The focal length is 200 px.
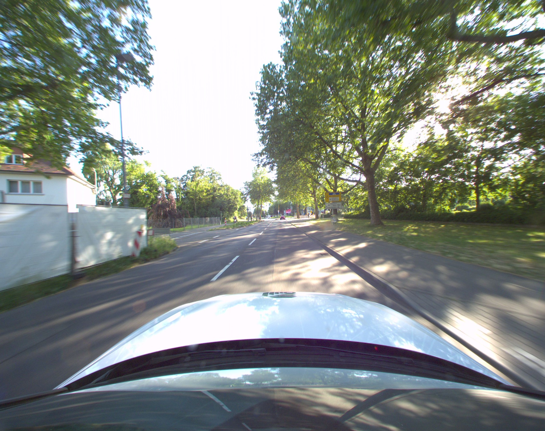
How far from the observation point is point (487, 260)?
533 centimetres

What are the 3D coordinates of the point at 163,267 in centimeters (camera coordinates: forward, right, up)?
(644, -356, -166)

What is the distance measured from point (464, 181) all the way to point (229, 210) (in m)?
59.2

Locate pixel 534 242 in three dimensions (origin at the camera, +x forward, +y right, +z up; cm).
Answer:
(745, 943, -102)

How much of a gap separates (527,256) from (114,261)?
12.1 meters

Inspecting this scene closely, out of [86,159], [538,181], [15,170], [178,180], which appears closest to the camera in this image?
[86,159]

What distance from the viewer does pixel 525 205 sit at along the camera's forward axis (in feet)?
47.1

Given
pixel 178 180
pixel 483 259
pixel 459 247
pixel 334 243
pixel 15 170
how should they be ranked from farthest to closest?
pixel 178 180 → pixel 15 170 → pixel 334 243 → pixel 459 247 → pixel 483 259

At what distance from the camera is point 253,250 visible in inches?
343

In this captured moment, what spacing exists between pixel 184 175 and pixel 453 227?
6415 cm

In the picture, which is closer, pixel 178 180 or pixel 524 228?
pixel 524 228

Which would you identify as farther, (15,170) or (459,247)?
(15,170)

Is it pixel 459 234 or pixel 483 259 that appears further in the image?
pixel 459 234

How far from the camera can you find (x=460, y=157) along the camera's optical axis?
22.8 m

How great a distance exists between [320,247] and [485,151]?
17192mm

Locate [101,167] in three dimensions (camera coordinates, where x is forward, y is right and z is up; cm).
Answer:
(5096, -4368, 1143)

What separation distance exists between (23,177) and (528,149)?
146 ft

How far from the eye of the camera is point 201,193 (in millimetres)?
52227

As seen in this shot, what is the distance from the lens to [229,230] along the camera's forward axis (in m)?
24.2

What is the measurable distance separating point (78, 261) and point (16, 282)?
73.6 inches

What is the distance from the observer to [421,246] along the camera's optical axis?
7.62 m

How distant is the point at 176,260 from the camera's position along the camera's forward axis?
7463 millimetres

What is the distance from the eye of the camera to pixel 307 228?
891 inches
